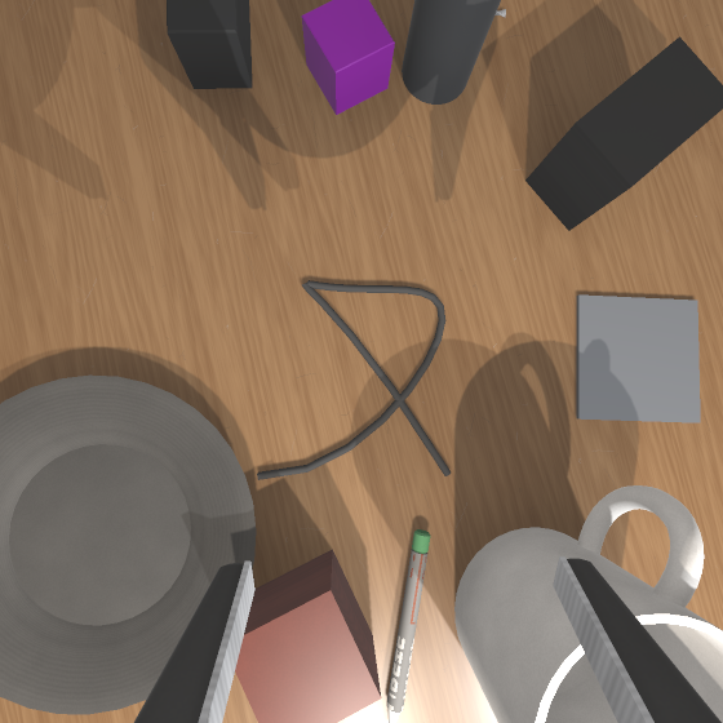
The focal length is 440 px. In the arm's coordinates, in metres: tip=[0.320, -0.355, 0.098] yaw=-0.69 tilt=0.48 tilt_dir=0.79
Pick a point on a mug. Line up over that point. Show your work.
Mug: at (540, 635)
Going straight down, the gripper lands at: (369, 475)
Error right in the image: about 0.054 m
Error up in the image: about -0.041 m
Image right, in the arm's axes = (cos(yaw), sin(yaw)) = (cos(-0.69), sin(-0.69)) = (0.771, -0.637)
Image up, in the arm's axes = (-sin(yaw), cos(yaw)) = (0.637, 0.771)
Move = error right * image right + error up * image up = 0.054 * (0.771, -0.637) + (-0.041) * (0.637, 0.771) = (0.016, -0.066) m
Goal = tip + move = (0.320, -0.355) + (0.016, -0.066) = (0.336, -0.421) m
Distance to move = sqrt(0.016^2 + (-0.066)^2) = 0.068 m
Lined up to begin with (within 0.02 m)? 0.068 >= 0.02, so no
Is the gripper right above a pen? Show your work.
Pen: at (407, 624)
Going straight down, the gripper lands at: (369, 475)
Error right in the image: about 0.017 m
Error up in the image: about -0.070 m
Image right, in the arm's axes = (cos(yaw), sin(yaw)) = (cos(-0.69), sin(-0.69)) = (0.771, -0.637)
Image up, in the arm's axes = (-sin(yaw), cos(yaw)) = (0.637, 0.771)
Move = error right * image right + error up * image up = 0.017 * (0.771, -0.637) + (-0.070) * (0.637, 0.771) = (-0.031, -0.065) m
Goal = tip + move = (0.320, -0.355) + (-0.031, -0.065) = (0.289, -0.420) m
Distance to move = sqrt((-0.031)^2 + (-0.065)^2) = 0.072 m
Lined up (within 0.02 m)? 0.072 >= 0.02, so no
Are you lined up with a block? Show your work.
Block: at (307, 648)
Going straight down, the gripper lands at: (369, 475)
Error right in the image: about -0.028 m
Error up in the image: about -0.058 m
Image right, in the arm's axes = (cos(yaw), sin(yaw)) = (cos(-0.69), sin(-0.69)) = (0.771, -0.637)
Image up, in the arm's axes = (-sin(yaw), cos(yaw)) = (0.637, 0.771)
Move = error right * image right + error up * image up = -0.028 * (0.771, -0.637) + (-0.058) * (0.637, 0.771) = (-0.059, -0.027) m
Goal = tip + move = (0.320, -0.355) + (-0.059, -0.027) = (0.261, -0.382) m
Distance to move = sqrt((-0.059)^2 + (-0.027)^2) = 0.065 m
Lined up (within 0.02 m)? 0.065 >= 0.02, so no
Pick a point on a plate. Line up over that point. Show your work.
Plate: at (107, 537)
Going straight down, the gripper lands at: (369, 475)
Error right in the image: about -0.129 m
Error up in the image: about -0.026 m
Image right, in the arm's axes = (cos(yaw), sin(yaw)) = (cos(-0.69), sin(-0.69)) = (0.771, -0.637)
Image up, in the arm's axes = (-sin(yaw), cos(yaw)) = (0.637, 0.771)
Move = error right * image right + error up * image up = -0.129 * (0.771, -0.637) + (-0.026) * (0.637, 0.771) = (-0.116, 0.062) m
Goal = tip + move = (0.320, -0.355) + (-0.116, 0.062) = (0.204, -0.293) m
Distance to move = sqrt((-0.116)^2 + 0.062^2) = 0.132 m
Lined up to begin with (within 0.02 m)? 0.132 >= 0.02, so no
